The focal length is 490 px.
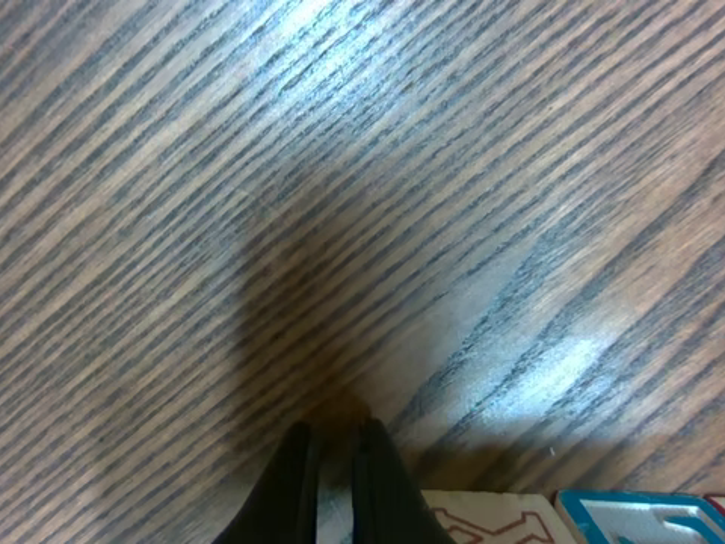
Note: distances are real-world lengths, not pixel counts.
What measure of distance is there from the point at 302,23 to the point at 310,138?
19 mm

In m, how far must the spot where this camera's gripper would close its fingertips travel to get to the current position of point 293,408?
0.009

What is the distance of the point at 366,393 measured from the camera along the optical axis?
0.314 feet

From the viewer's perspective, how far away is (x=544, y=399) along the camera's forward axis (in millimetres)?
97

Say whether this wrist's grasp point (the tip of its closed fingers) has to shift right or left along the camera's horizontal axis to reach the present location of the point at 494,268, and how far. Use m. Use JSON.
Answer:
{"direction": "right", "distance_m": 0.032}

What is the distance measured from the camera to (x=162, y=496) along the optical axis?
3.89 inches

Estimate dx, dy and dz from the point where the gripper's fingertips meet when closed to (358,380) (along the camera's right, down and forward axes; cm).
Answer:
(0.7, -1.3, 0.0)

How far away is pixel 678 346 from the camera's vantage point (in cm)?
9.6

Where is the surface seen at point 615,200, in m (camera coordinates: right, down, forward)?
(0.045, -0.013, 0.090)

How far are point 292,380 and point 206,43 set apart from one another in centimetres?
6.3

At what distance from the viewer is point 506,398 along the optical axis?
97 millimetres

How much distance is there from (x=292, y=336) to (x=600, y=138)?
0.07m

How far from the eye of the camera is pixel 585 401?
0.320 ft

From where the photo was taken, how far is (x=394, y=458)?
3.03 inches

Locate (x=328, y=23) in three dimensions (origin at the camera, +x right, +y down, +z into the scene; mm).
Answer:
(-6, -42, 83)

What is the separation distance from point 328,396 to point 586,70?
75 mm

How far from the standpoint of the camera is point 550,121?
0.09m

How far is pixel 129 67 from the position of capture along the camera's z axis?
83 mm

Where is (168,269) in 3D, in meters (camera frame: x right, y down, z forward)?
(-0.037, 0.000, 0.090)

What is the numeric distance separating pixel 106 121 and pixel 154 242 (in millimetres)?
23
